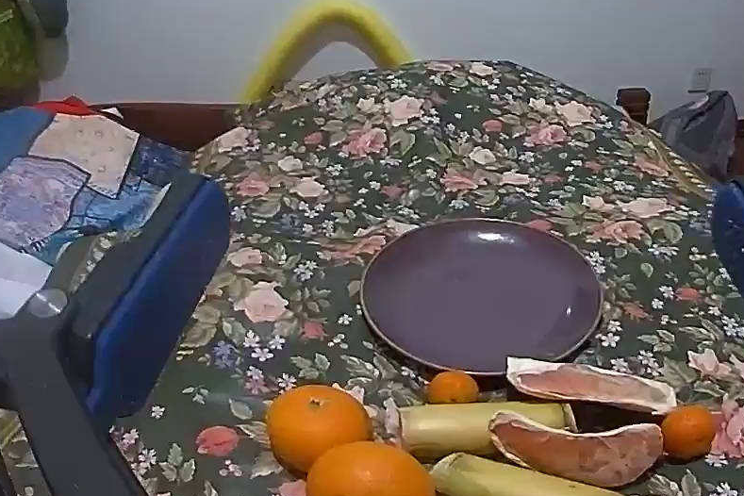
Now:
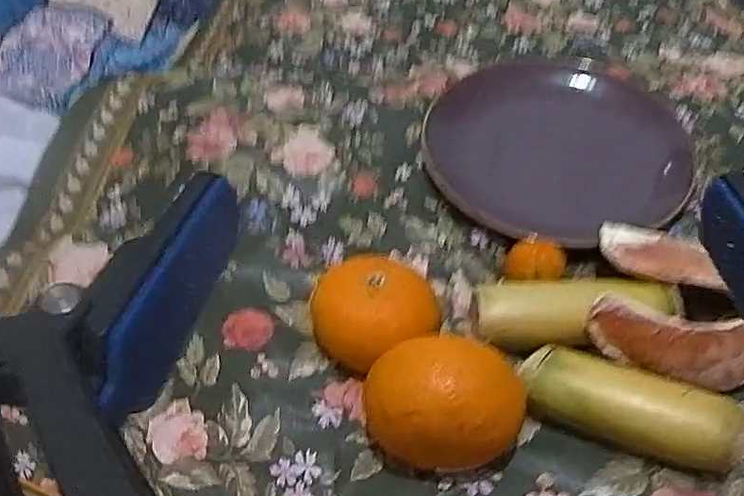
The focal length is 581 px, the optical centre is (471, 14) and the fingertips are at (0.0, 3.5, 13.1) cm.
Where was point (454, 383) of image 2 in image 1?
[372, 474]
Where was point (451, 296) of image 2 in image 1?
[383, 418]
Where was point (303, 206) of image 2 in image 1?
[261, 346]
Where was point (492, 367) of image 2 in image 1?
[405, 464]
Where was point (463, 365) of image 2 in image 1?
[381, 461]
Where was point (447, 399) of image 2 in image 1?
[366, 485]
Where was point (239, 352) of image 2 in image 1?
[211, 457]
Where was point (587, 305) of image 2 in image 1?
[488, 420]
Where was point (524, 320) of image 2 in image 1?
[440, 434]
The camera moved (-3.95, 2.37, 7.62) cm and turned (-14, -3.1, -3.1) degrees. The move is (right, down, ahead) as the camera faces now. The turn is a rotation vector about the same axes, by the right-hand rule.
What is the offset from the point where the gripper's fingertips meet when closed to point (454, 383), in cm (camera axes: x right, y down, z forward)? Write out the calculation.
Same point in image 1: (372, 474)
Lens distortion: too large to triangulate
Depth by eye ≈ 18.6 cm
Right of the camera ≈ -0.7 cm
Down from the camera ≈ 13.9 cm
Offset = (right, down, depth) - fingertips = (-0.7, 13.9, 18.6) - (0.0, 3.5, 13.1) = (-0.7, 10.4, 5.5) cm
Is that point where the fingertips would close? no
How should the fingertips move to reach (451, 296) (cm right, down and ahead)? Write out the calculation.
Same point in image 1: (383, 418)
Lens distortion: too large to triangulate
Depth by eye ≈ 28.7 cm
Right of the camera ≈ -1.1 cm
Down from the camera ≈ 15.2 cm
Offset = (right, down, depth) - fingertips = (-1.1, 15.2, 28.7) - (0.0, 3.5, 13.1) = (-1.1, 11.7, 15.6) cm
Is that point where the fingertips would close? no
